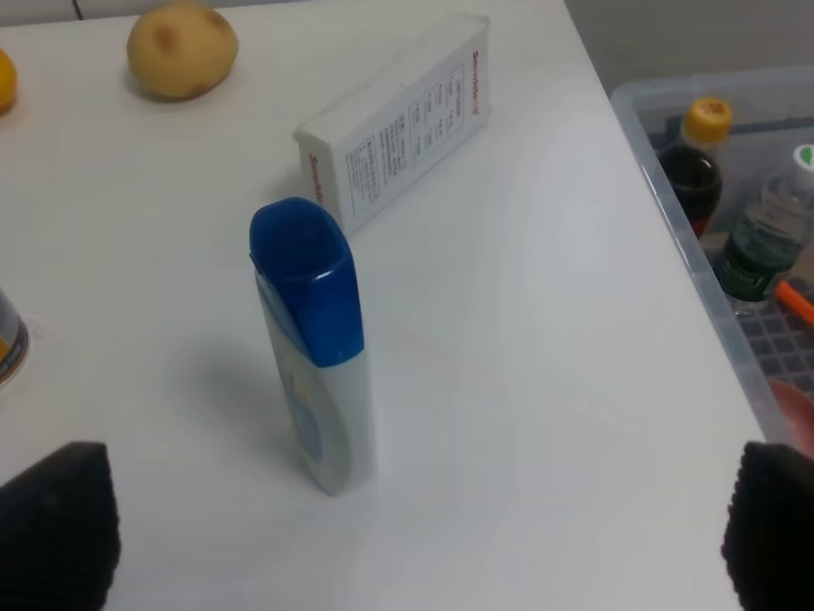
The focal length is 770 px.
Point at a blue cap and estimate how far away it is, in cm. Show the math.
Pixel: (300, 251)
Opposite edges: (287, 199), (329, 365)
Size in the image = √((329 - 287)² + (365 - 199)²) = 171 px
True size ≈ 6.4 cm
Depth = focal length × true size / size in the image = 770 × 6.4 / 171 = 28.8 cm
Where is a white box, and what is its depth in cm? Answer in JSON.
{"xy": [379, 136], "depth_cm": 46.6}
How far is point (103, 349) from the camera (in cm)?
44.6
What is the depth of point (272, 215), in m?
0.281
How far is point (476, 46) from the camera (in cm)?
50.3
